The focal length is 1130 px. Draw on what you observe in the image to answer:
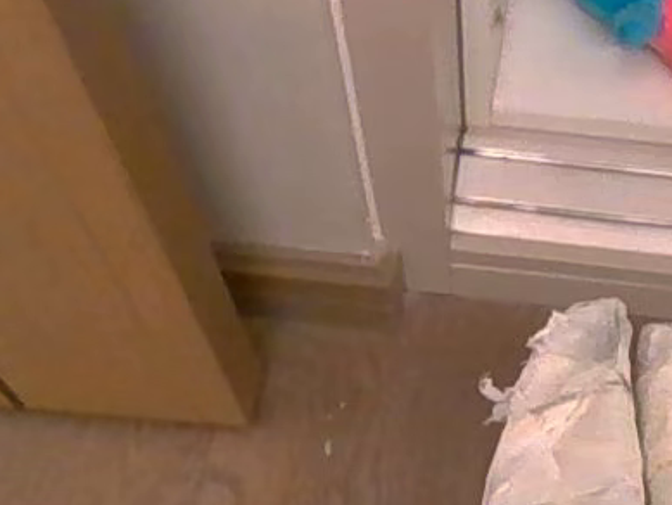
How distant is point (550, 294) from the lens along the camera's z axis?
819mm

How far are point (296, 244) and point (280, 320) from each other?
0.08 m

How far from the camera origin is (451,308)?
33.48 inches

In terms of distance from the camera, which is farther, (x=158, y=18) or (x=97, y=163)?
(x=158, y=18)

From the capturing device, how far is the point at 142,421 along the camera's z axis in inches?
32.58

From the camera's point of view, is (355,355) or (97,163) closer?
(97,163)

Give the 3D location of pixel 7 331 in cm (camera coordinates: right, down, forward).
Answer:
(-19.1, 4.9, 70.0)

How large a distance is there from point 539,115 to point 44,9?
18.17 inches

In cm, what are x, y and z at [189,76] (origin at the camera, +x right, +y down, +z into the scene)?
(-7.9, -9.5, 66.3)

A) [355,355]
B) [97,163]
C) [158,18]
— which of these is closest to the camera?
[97,163]

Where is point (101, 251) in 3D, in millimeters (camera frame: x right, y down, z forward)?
(-117, 2, 600)

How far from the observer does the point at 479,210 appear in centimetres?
81.3

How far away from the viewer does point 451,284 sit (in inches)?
33.26

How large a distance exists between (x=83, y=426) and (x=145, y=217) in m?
0.32

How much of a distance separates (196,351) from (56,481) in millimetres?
194

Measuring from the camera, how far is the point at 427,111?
2.201 feet

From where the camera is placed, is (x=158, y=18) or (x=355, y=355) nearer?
(x=158, y=18)

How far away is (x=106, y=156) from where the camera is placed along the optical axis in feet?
1.72

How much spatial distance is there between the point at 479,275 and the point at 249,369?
18.3cm

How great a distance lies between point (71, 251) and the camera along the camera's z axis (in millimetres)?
604

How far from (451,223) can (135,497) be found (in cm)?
29.2

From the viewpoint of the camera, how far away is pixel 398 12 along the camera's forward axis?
0.60 meters

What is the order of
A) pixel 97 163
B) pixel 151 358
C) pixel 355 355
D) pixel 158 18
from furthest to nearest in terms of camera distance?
pixel 355 355, pixel 151 358, pixel 158 18, pixel 97 163
